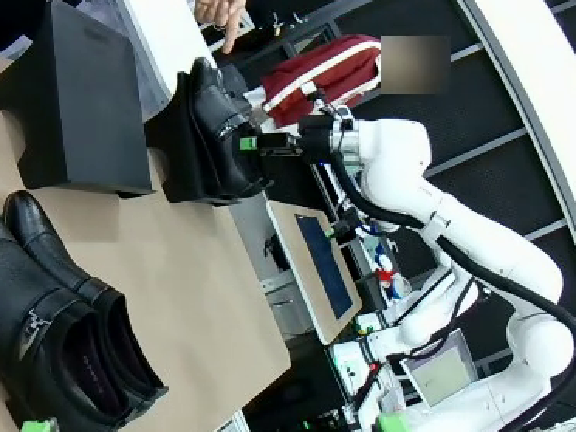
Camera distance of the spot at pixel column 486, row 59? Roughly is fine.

About 440 cm

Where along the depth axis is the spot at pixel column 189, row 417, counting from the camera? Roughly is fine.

About 74 cm

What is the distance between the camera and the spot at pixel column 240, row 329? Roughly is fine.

About 106 cm

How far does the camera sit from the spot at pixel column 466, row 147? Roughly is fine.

About 450 cm

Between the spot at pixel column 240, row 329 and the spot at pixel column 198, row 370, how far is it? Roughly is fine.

About 23 cm

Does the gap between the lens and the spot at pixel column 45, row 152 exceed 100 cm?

No

